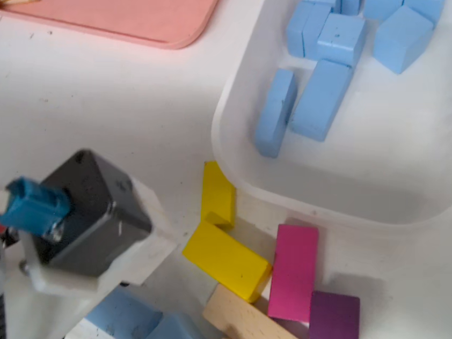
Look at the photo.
Q1. Which direction word would guide someone correctly about where the brown block seen at column 263, row 338 is relative to the blue cube seen at column 399, row 43, left or right?
a: left b: right
A1. a

Q2. If you walked around to the far side and faced the camera, would the blue block seen at column 317, row 108 be on your right or left relative to the blue cube seen at column 399, row 43?
a: left b: right
A2. b

